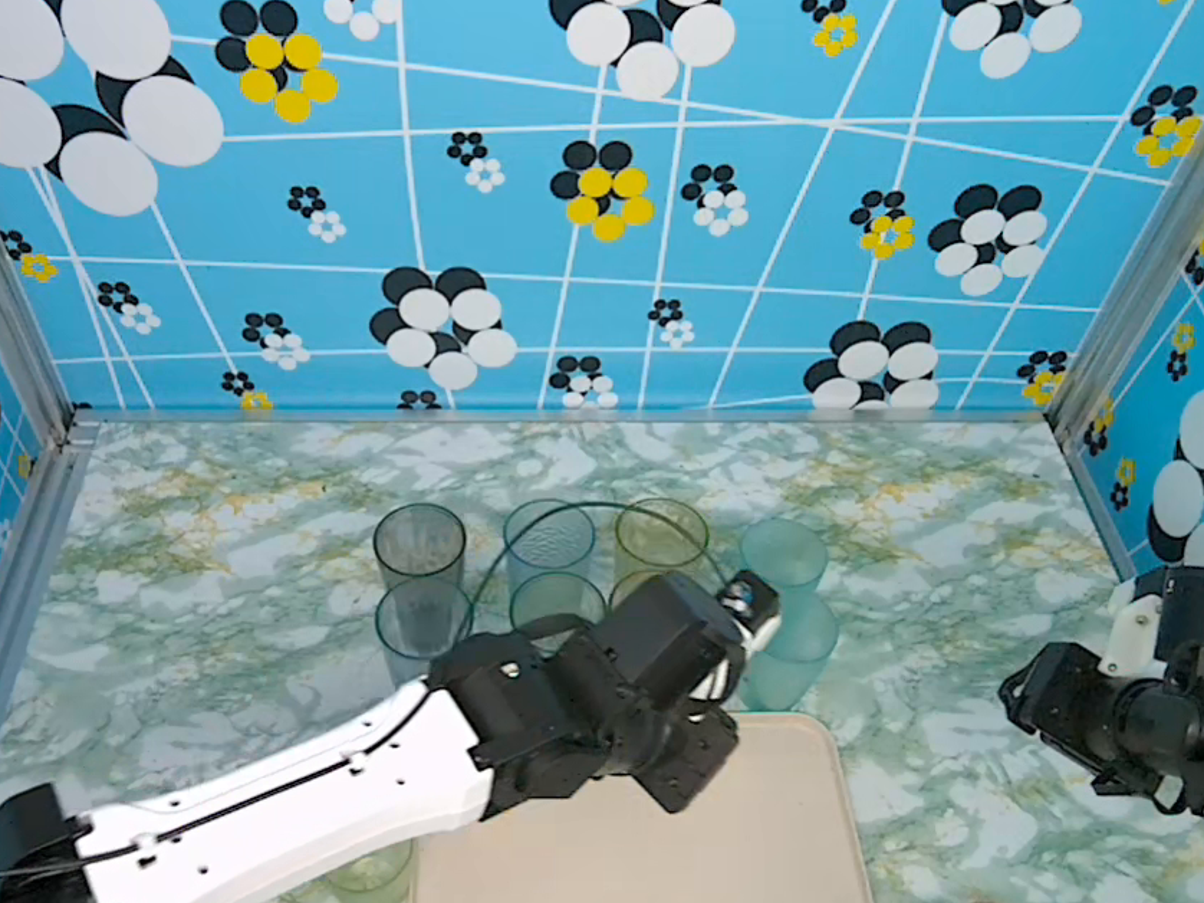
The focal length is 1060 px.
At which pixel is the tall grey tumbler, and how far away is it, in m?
(438, 541), 0.968 m
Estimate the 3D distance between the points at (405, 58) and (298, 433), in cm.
44.1
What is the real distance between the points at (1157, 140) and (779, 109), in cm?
35.9
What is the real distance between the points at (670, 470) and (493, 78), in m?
0.46
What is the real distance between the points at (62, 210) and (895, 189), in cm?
83.2
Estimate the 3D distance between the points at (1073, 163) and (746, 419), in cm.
41.0
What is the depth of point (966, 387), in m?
1.24
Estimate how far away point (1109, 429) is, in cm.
120.2
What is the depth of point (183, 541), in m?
1.12
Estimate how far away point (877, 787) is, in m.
0.94
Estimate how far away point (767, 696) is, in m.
0.96
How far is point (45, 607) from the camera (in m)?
1.07
